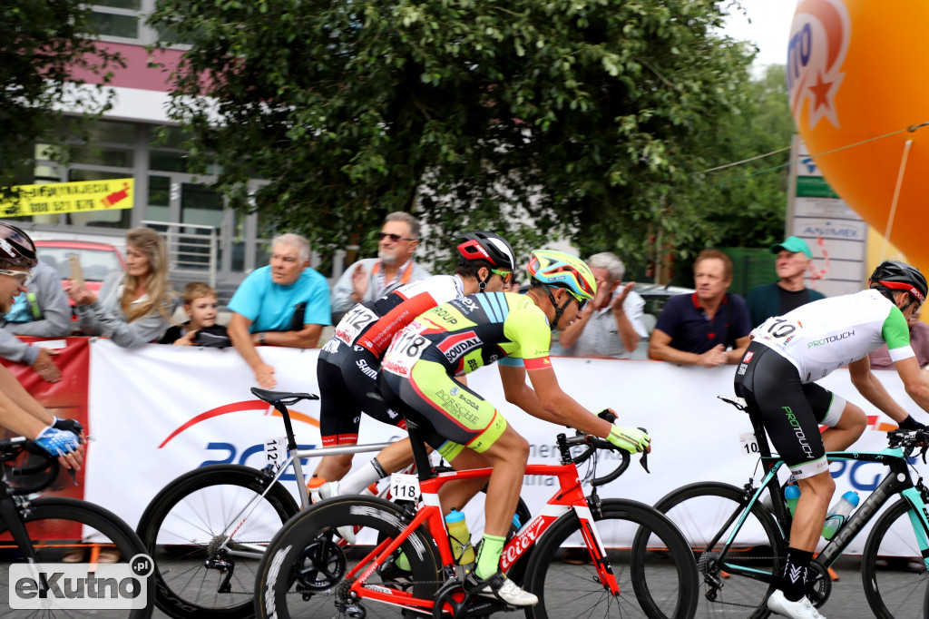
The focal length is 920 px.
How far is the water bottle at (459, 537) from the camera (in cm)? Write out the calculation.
Endpoints: (453, 509), (466, 564)
True size ≈ 24.8 cm
Apparent size = √((466 − 453)² + (564 − 509)²) = 57 px
Depth = focal length × true size ÷ apparent size = 920 × 24.8 ÷ 57 = 400.3 cm
